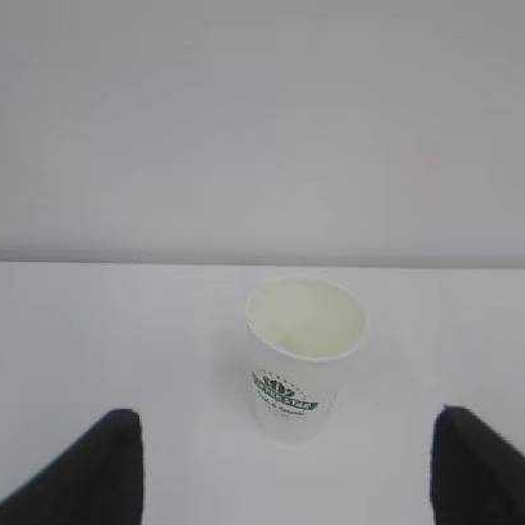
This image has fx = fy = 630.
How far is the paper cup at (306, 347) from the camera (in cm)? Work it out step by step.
Real span ~ 12.9 cm
Edges: (306, 277), (306, 440)
Span in pixels = 440 - 277 = 163 px
Depth = focal length * real span / span in pixels = 630 * 12.9 / 163 = 49.9 cm
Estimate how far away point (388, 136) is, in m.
0.595
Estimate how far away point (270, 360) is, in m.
0.436
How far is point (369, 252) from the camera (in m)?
0.695
